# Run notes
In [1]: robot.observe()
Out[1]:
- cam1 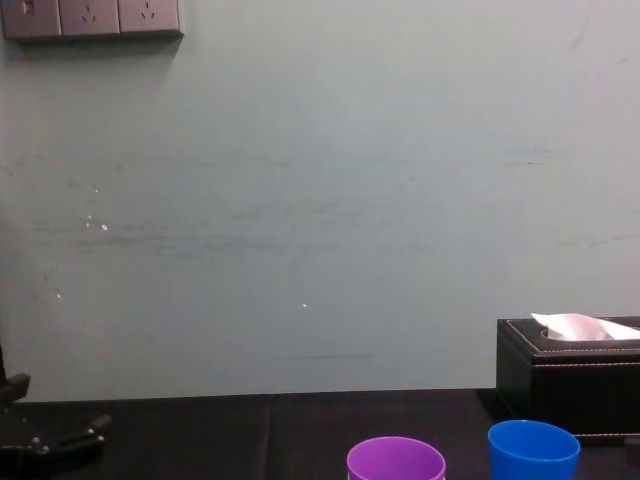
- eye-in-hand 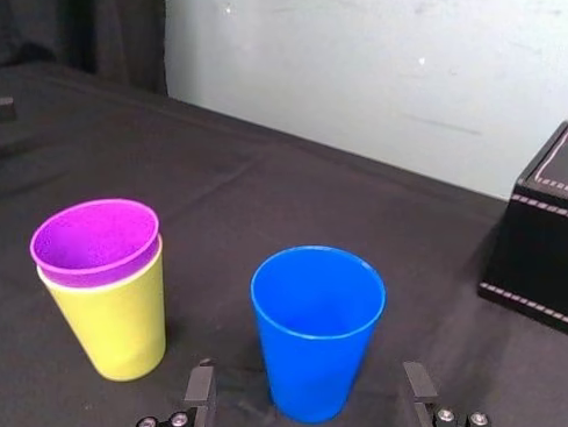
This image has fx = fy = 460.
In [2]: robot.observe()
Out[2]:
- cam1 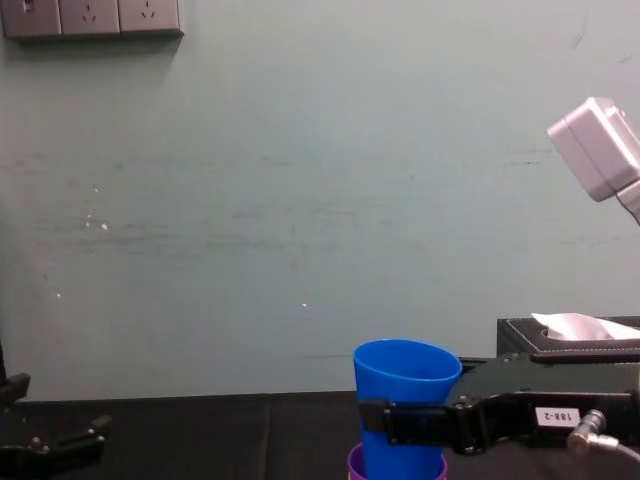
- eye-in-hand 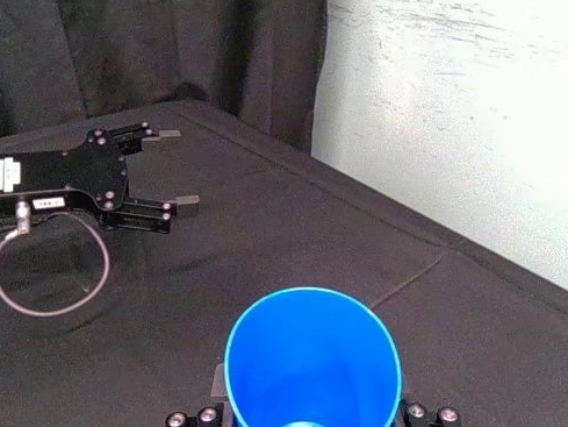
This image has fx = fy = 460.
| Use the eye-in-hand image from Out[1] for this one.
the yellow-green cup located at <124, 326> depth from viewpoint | 23.7 cm |
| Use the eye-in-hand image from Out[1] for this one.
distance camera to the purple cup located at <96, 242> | 26.4 cm |
